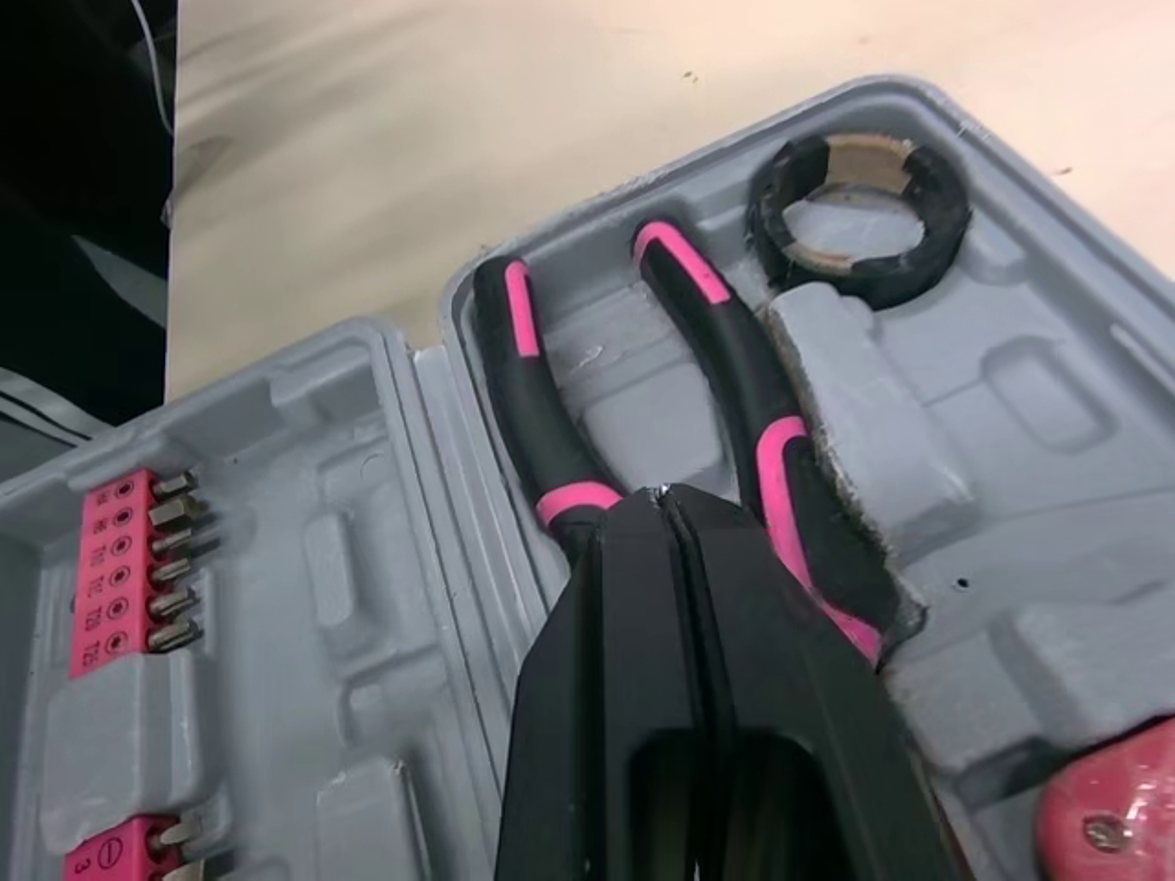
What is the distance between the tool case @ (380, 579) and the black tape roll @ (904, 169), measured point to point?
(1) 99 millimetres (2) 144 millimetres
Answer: 2
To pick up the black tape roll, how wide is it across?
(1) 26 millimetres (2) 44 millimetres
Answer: 2
